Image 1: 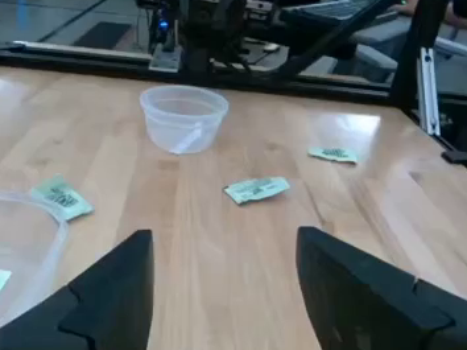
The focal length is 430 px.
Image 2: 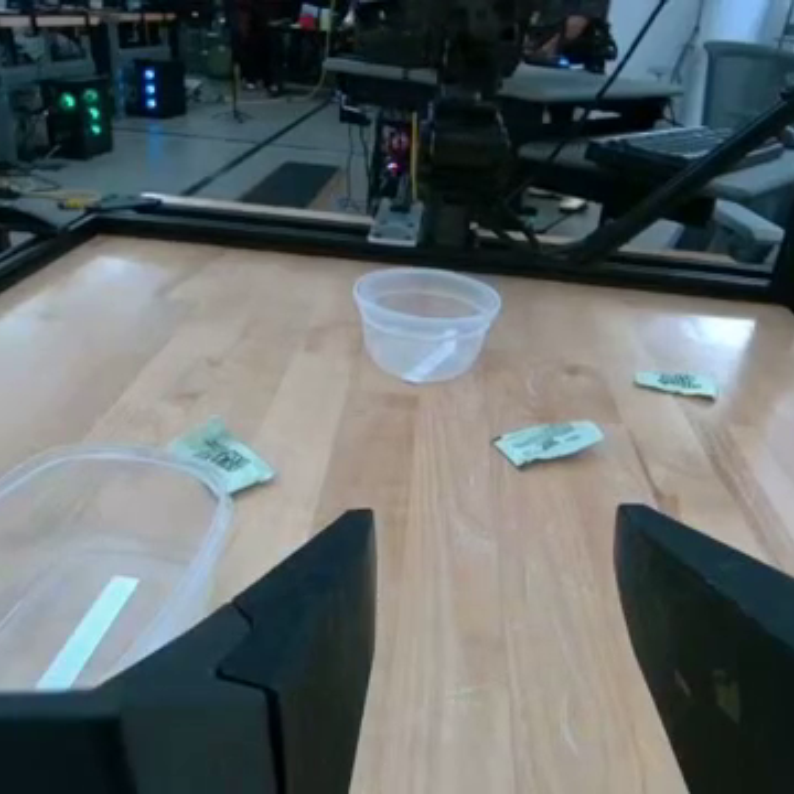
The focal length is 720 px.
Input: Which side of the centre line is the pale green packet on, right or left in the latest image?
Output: right
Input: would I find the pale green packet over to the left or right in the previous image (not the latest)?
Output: left
